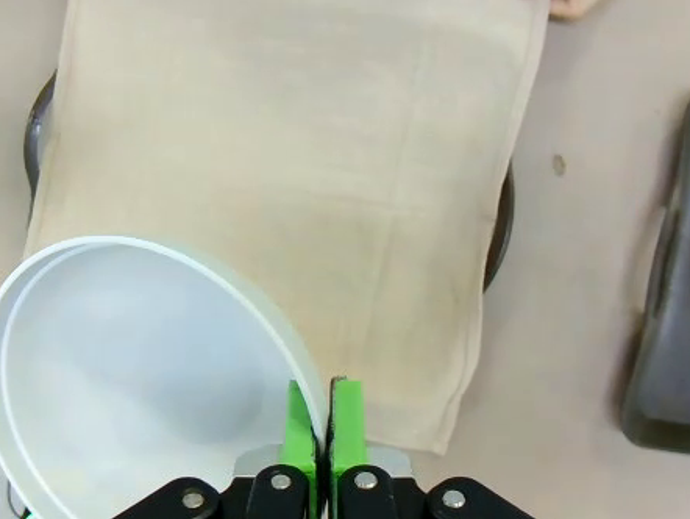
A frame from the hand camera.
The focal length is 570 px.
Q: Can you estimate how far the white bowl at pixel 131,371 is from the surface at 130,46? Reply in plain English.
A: The real-world distance between the surface at 130,46 and the white bowl at pixel 131,371 is approximately 0.378 meters.
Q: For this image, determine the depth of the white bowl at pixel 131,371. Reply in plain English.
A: The distance between the lens and the white bowl at pixel 131,371 is 0.171 meters.
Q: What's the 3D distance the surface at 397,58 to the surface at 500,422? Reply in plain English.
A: The estimated distance from the surface at 500,422 to the surface at 397,58 is 0.303 meters.
